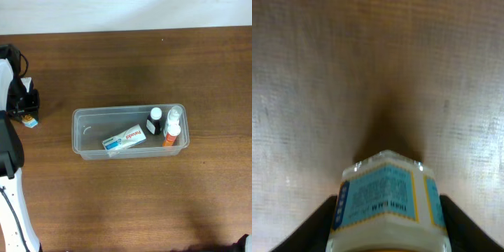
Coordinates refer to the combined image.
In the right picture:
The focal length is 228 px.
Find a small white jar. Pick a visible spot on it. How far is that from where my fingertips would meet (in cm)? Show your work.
Where the fingertips would meet: pixel (389, 206), depth ≈ 9.5 cm
Small white jar: pixel (387, 206), depth ≈ 6.8 cm
Forward = object depth - fingertip depth = 6.8 - 9.5 = -2.7 cm
Right of the fingertips ≈ 0.0 cm
Down from the fingertips ≈ -1.0 cm
Distance = √(forward² + right² + down²) = √((-2.7)² + 0.0² + (-1.0)²) = 2.9 cm
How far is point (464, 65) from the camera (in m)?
0.08
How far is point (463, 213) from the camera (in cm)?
7.6
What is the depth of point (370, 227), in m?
0.07
